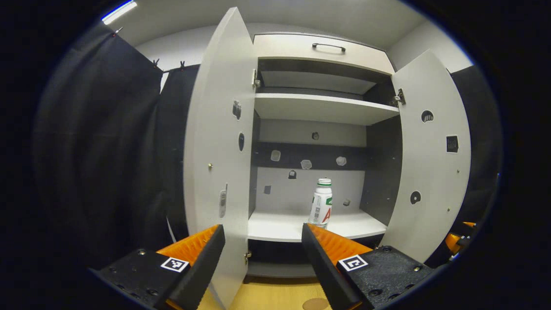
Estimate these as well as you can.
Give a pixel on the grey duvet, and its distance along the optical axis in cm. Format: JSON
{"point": null, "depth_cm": null}

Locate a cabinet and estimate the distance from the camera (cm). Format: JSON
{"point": [324, 53], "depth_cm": 39}

